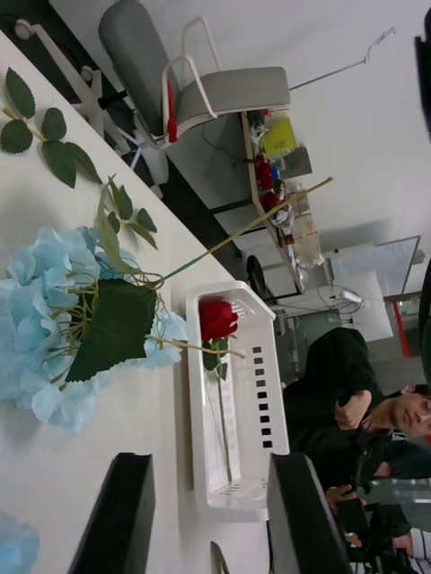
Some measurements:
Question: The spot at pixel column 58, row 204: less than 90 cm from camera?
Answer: yes

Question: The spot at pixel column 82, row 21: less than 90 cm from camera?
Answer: no

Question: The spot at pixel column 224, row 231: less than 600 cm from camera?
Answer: yes

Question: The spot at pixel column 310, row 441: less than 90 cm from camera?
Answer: no

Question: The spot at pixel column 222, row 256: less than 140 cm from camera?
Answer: no

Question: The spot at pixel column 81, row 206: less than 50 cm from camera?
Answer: yes

